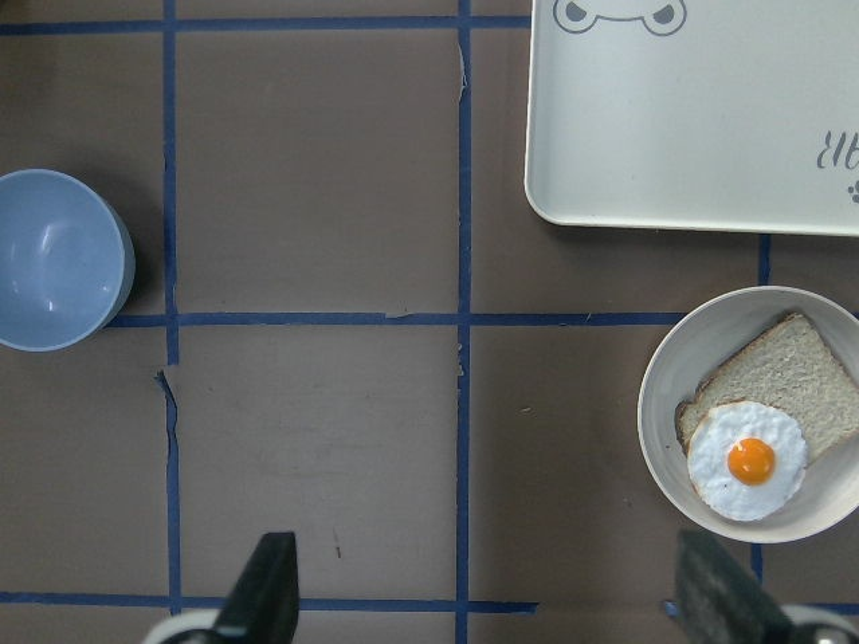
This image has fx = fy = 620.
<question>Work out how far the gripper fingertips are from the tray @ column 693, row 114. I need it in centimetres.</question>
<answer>44.7</answer>
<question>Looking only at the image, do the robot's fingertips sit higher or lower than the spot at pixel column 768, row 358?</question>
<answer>lower</answer>
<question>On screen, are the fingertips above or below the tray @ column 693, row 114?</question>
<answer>below</answer>
